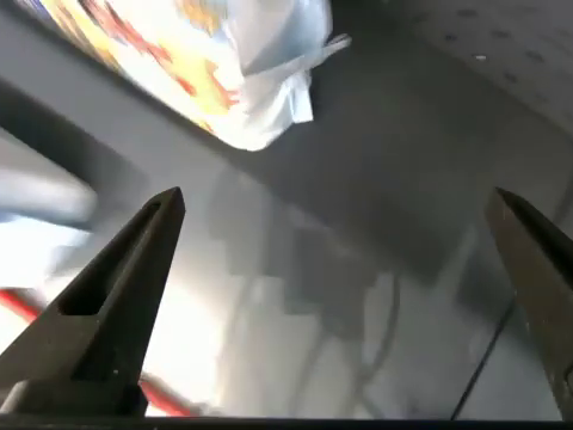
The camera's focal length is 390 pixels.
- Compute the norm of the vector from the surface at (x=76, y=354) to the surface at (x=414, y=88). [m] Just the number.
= 0.275
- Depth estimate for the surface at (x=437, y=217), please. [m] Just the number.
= 0.269
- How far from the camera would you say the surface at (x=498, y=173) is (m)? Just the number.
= 0.278
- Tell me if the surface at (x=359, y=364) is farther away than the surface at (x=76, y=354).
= Yes
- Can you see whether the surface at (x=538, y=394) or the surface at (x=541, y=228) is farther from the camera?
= surface at (x=538, y=394)
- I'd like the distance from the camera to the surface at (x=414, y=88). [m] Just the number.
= 0.286
